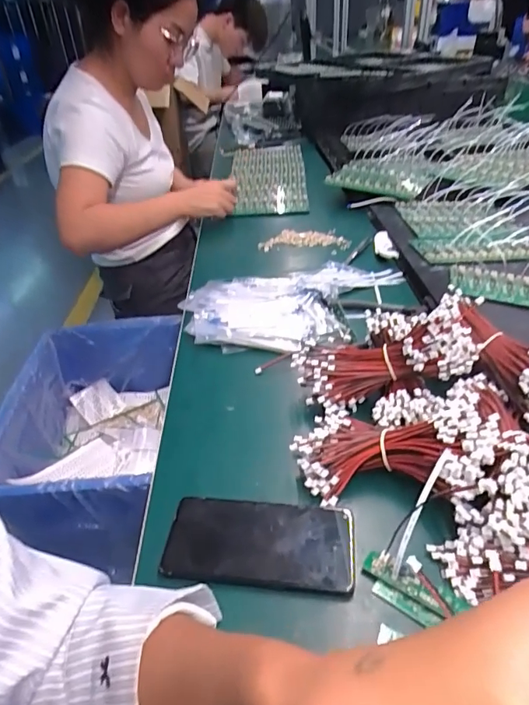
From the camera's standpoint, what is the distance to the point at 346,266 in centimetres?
73.5

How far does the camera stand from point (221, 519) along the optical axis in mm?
399

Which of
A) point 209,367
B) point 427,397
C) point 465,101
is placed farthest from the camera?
point 465,101

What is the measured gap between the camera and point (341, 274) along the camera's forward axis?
2.329ft

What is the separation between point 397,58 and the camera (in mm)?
1522

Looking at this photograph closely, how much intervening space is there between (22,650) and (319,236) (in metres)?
0.72

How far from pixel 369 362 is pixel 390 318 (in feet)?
0.24

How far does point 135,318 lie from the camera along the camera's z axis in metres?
0.89

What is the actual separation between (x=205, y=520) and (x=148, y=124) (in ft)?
2.92

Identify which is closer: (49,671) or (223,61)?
(49,671)

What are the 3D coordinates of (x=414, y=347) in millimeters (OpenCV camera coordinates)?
(148, -5, 450)

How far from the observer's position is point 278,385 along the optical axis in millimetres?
539

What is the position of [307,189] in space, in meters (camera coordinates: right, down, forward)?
(0.095, -0.357, 0.995)

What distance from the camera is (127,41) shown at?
2.607 feet

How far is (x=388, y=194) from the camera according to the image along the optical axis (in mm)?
862

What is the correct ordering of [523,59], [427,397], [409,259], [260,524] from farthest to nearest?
[523,59]
[409,259]
[427,397]
[260,524]

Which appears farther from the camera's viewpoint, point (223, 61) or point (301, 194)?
point (223, 61)

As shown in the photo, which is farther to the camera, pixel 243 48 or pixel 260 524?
pixel 243 48

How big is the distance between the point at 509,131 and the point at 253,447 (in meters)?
1.03

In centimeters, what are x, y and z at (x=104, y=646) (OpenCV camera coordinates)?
(-8.2, 15.1, 23.4)

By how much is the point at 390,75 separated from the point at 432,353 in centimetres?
105.9

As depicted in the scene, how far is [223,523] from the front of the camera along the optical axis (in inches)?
15.59

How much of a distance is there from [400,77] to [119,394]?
3.481ft
